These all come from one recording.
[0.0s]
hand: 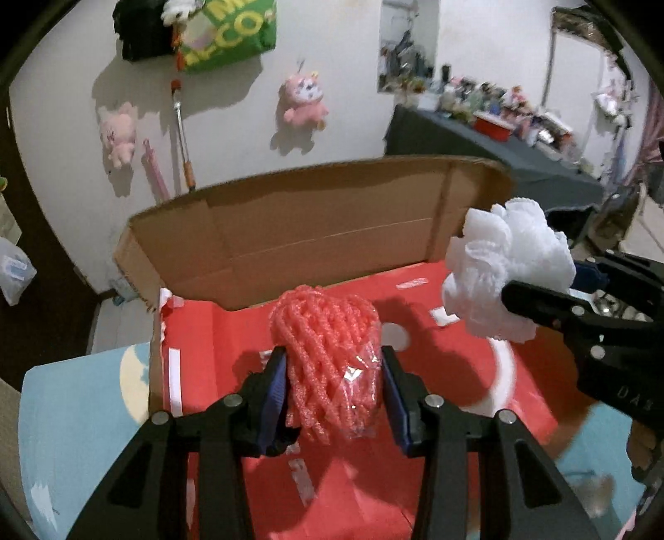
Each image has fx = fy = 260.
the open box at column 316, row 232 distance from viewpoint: 217 mm.
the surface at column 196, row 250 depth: 186 mm.
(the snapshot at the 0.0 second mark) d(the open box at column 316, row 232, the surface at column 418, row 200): 103 mm.
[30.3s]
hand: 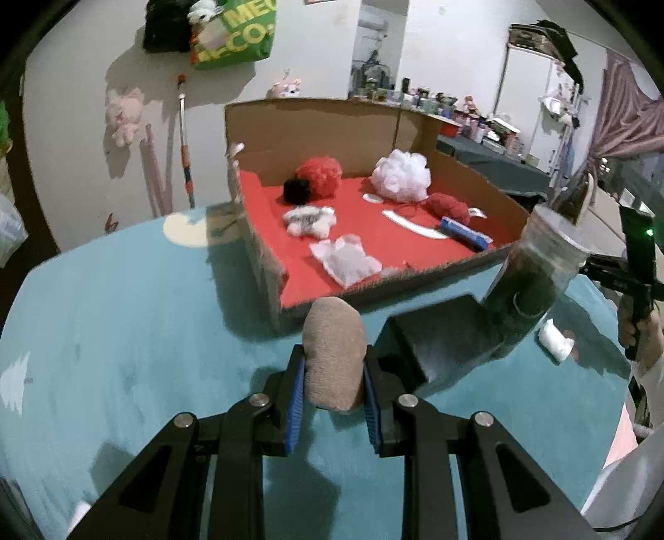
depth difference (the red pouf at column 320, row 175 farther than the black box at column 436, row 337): 188 mm.
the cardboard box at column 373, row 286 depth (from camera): 183 mm.
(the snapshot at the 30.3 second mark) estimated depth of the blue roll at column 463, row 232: 302 mm.
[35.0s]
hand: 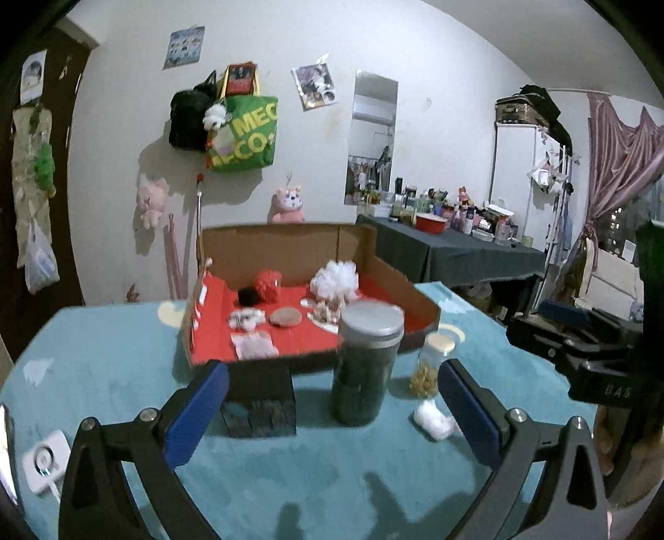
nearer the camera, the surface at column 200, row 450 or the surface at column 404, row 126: The surface at column 200, row 450.
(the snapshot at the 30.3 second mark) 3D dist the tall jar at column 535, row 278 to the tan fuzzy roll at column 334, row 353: 150 mm.
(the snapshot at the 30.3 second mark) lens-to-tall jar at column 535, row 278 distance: 137 mm.
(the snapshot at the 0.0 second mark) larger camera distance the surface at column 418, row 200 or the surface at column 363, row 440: The surface at column 418, row 200.
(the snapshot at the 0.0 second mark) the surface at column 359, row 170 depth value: 182 mm.
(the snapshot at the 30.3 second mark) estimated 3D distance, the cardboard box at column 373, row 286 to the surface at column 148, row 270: 229 mm.
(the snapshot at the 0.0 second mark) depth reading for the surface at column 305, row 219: 203 mm.
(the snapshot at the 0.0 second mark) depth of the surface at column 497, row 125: 661 mm.
